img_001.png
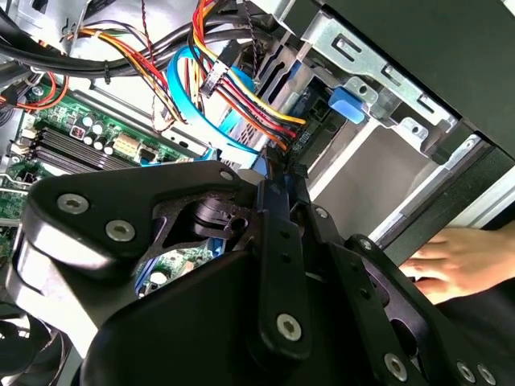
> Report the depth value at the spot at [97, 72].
about 21.6 centimetres
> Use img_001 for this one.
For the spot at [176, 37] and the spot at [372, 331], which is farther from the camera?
the spot at [176, 37]
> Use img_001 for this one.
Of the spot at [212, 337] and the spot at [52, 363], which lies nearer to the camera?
the spot at [212, 337]
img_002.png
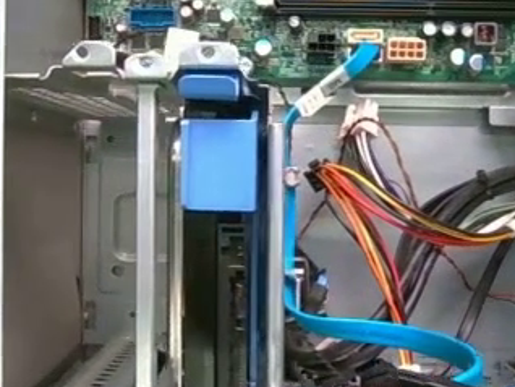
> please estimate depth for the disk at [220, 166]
about 18.7 centimetres
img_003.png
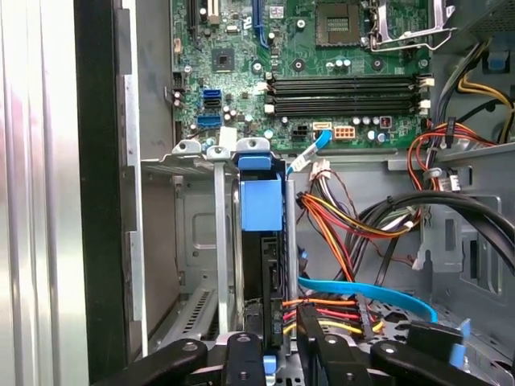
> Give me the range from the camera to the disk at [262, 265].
about 17.3 centimetres
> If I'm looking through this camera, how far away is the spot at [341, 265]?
about 25.3 centimetres
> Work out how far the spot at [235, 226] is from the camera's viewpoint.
about 17.5 centimetres
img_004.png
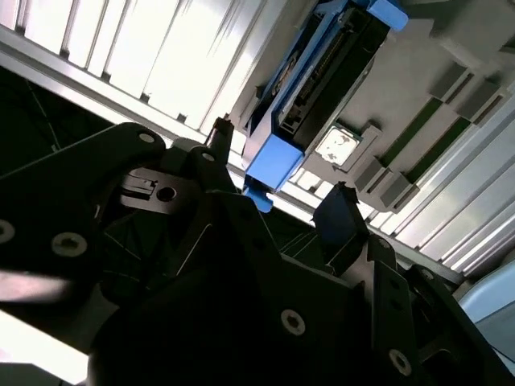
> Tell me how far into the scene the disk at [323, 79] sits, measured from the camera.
about 15.1 centimetres
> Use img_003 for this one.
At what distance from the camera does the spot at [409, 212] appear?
about 28.3 centimetres
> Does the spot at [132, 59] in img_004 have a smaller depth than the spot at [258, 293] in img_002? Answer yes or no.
no
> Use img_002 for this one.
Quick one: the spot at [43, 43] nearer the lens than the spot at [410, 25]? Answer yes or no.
yes
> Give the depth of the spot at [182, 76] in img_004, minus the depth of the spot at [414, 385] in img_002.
16.6 centimetres
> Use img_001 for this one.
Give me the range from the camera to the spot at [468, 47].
about 12.2 centimetres
